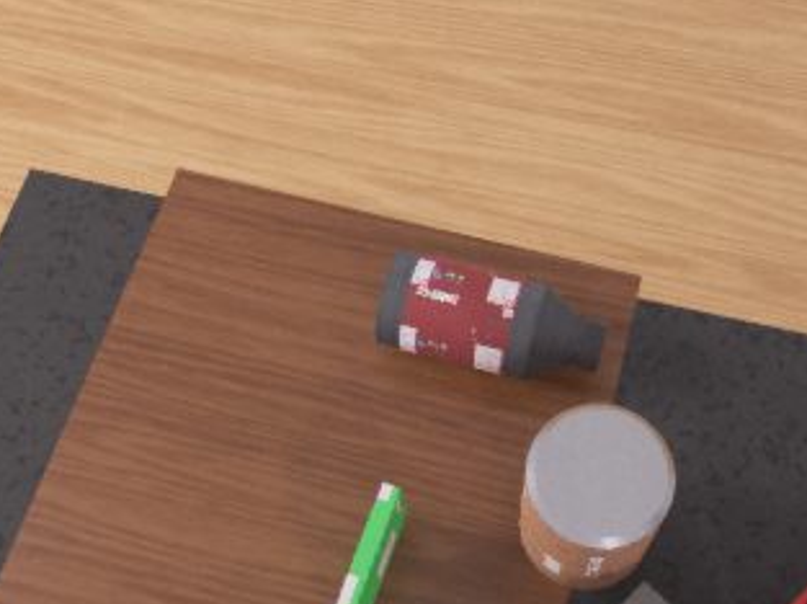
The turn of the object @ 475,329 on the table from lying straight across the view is 17°.
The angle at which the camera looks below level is 65°.
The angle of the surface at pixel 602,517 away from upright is 90°.
